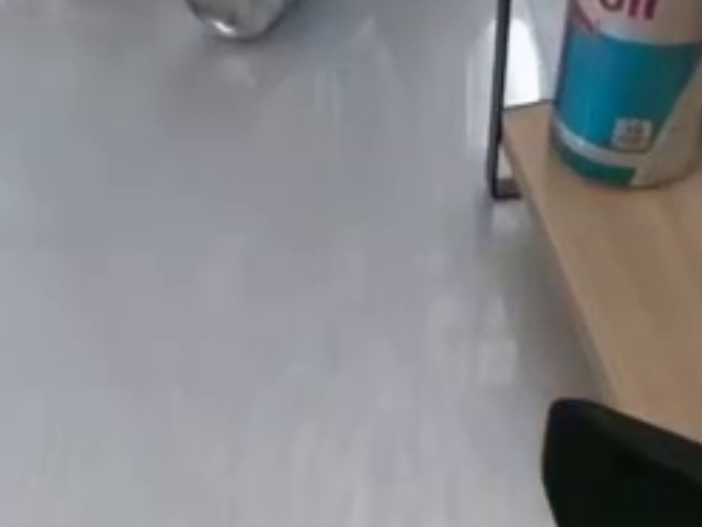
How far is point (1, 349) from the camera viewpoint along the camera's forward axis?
38.4 centimetres

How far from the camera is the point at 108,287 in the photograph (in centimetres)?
40.2

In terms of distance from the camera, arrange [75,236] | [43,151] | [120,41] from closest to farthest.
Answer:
[75,236]
[43,151]
[120,41]

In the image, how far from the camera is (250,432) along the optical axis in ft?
1.16

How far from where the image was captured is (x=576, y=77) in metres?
0.34

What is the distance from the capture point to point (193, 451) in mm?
349

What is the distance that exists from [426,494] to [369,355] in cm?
6.3

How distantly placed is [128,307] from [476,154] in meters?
0.17

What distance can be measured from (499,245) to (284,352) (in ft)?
0.33

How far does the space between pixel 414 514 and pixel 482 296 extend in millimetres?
99

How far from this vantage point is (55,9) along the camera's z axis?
1.785 feet

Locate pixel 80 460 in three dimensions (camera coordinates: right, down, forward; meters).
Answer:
(-0.105, 0.077, 0.347)

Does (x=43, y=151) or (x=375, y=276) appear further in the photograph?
(x=43, y=151)

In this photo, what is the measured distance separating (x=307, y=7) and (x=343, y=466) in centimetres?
28.1

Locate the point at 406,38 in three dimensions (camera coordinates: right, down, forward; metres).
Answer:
(0.025, -0.115, 0.496)

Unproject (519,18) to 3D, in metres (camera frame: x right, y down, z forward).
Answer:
(0.080, -0.122, 0.498)

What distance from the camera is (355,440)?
349 millimetres

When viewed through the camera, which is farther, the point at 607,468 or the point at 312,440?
the point at 312,440

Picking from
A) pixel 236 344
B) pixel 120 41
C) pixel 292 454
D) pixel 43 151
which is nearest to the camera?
pixel 292 454

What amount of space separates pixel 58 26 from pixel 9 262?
18.3 cm

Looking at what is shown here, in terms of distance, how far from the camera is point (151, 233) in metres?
0.42

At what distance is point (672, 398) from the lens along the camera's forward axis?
304mm
